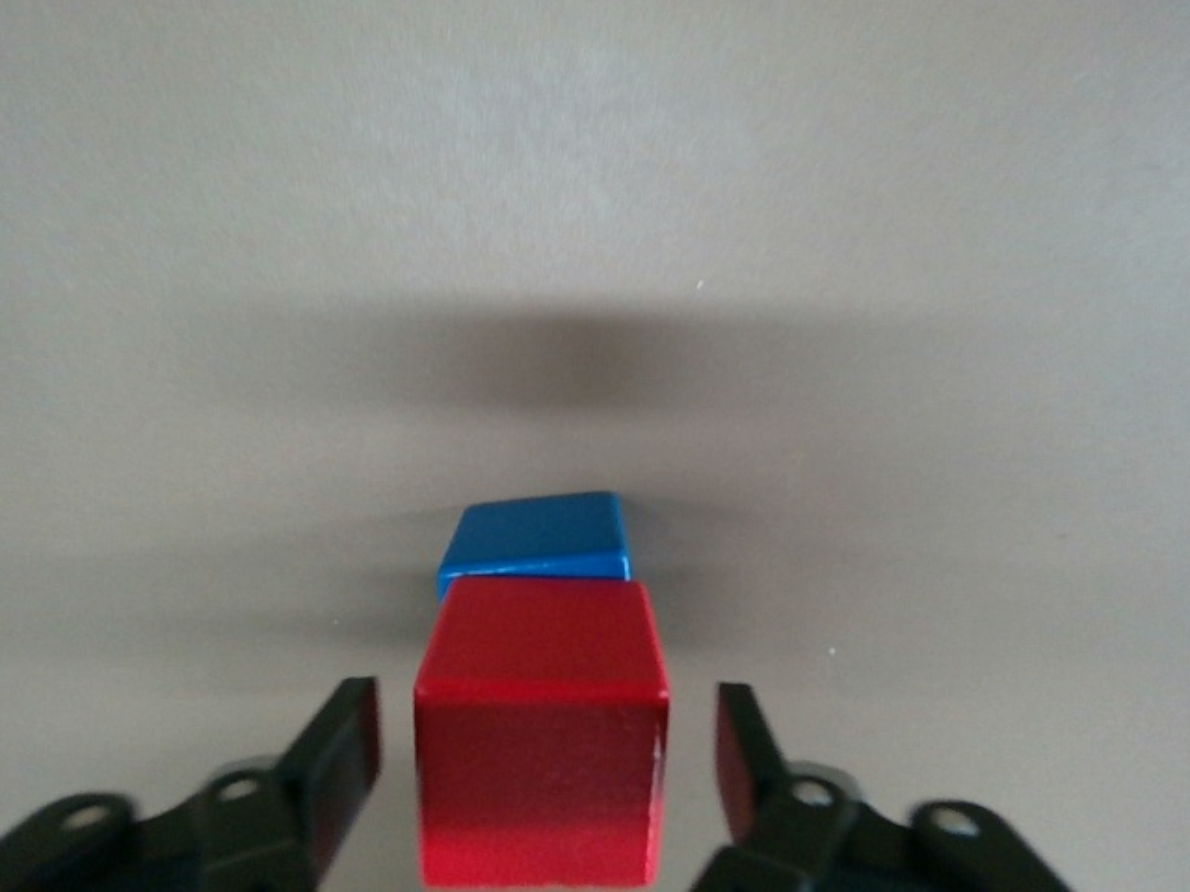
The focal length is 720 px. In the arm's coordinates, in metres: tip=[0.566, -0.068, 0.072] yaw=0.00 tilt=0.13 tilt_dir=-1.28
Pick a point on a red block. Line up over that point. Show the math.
Red block: pixel (542, 755)
Going straight down, the gripper lands at: (552, 710)
Offset right in the picture ≈ -0.002 m
Offset up in the picture ≈ 0.007 m, ignoring height (the point only appears below the landing spot because of the viewpoint)
Picture right, in the arm's axes = (cos(yaw), sin(yaw)) = (cos(0.00), sin(0.00)) = (1.000, 0.000)
Picture up, in the arm's axes = (-sin(yaw), cos(yaw)) = (0.000, 1.000)
Move = offset right × picture right + offset up × picture up = -0.002 × (1.000, 0.000) + 0.007 × (0.000, 1.000) = (-0.002, 0.007) m
Target = tip + move = (0.566, -0.068) + (-0.002, 0.007) = (0.564, -0.061) m
Distance to move = √((-0.002)² + 0.007²) = 0.007 m
Lined up before moving (within 0.02 m)? 0.007 < 0.02, so yes
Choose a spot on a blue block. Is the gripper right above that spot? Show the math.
Blue block: pixel (538, 541)
Going straight down, the gripper lands at: (552, 710)
Offset right in the picture ≈ -0.004 m
Offset up in the picture ≈ 0.027 m
Picture right, in the arm's axes = (cos(yaw), sin(yaw)) = (cos(0.00), sin(0.00)) = (1.000, 0.000)
Picture up, in the arm's axes = (-sin(yaw), cos(yaw)) = (0.000, 1.000)
Move = offset right × picture right + offset up × picture up = -0.004 × (1.000, 0.000) + 0.027 × (0.000, 1.000) = (-0.004, 0.027) m
Target = tip + move = (0.566, -0.068) + (-0.004, 0.027) = (0.562, -0.041) m
Distance to move = √((-0.004)² + 0.027²) = 0.027 m
Lined up (within 0.02 m)? 0.027 ≥ 0.02, so no
